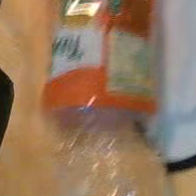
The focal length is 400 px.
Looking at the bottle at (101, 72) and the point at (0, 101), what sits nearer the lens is the point at (0, 101).
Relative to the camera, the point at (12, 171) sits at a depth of 19.2 cm.
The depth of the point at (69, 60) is 18.7 cm.
